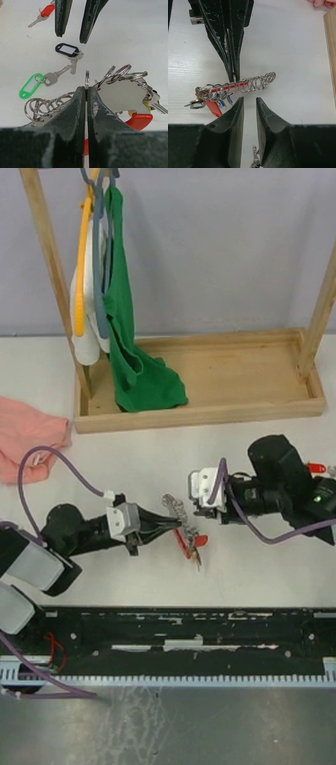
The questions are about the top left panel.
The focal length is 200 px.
Must the end effector translate rightward to align with the green-tagged key near (31, 86)?
=> Nope.
Must the end effector translate rightward to align with the black-tagged key near (66, 49)?
=> Nope.
Quick check: fingertips to the green-tagged key near (31, 86), along the approach axis, how far?
=> About 3.6 inches.
